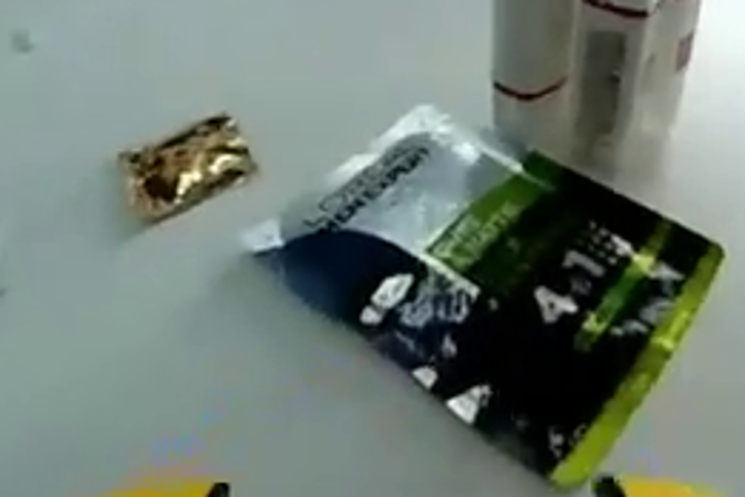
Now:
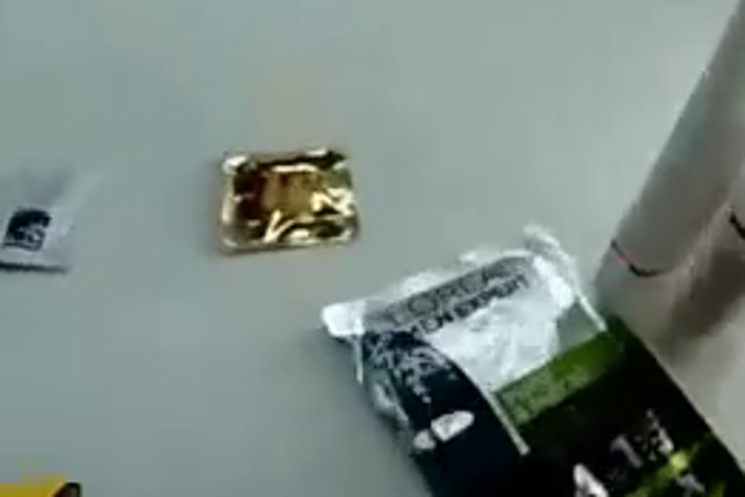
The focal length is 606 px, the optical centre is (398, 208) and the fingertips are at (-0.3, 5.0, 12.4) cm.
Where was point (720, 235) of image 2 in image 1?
[584, 22]
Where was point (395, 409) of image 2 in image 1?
[333, 298]
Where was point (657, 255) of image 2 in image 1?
[538, 73]
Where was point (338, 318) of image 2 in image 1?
[256, 238]
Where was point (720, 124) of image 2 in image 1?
out of view
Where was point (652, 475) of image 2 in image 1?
[619, 278]
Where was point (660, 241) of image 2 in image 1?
[534, 57]
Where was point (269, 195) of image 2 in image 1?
[169, 168]
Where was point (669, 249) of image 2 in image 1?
[547, 64]
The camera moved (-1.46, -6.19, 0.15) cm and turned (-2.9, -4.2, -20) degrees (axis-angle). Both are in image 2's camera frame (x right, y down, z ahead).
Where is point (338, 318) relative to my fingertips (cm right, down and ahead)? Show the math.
Same point in image 1: (256, 238)
Lens distortion: small
Without the rotation = (256, 238) rotated by (2.9, 4.2, 20) degrees = (305, 166)
Disparity in y = 166 - 318 = -152 px
Pixels from centre = 166 - 208 = -42 px
Depth = (focal length * move down - pixels from centre * move ahead) / disparity = (606 * (-6.19) - (-42) * 0.15) / (-152) = (-3751.14 - (-6.3)) / (-152) = -3744.84 / (-152) = 24.6 cm
Right of the camera = (x - centre x) * depth / focal length = (338 - 398) * 24.6 / 606 = -2.4 cm
Down from the camera = (y - centre y) * depth / focal length = (318 - 208) * 24.6 / 606 = 4.5 cm
Offset = (right, down, depth) - fingertips = (-2.4, 4.5, 24.6) - (-0.3, 5.0, 12.4) = (-2.1, -0.5, 12.2) cm
Is that point where the fingertips would close? no
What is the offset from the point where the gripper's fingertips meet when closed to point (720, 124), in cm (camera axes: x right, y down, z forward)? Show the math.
Same point in image 1: out of view, so can't triangulate
Depth by eye ~ 18.2 cm
Right of the camera ~ 10.9 cm
Down from the camera ~ -2.8 cm
Offset = (right, down, depth) - fingertips = (10.9, -2.8, 18.2) - (-0.3, 5.0, 12.4) = (11.2, -7.8, 5.8) cm
Is that point where the fingertips would close? no
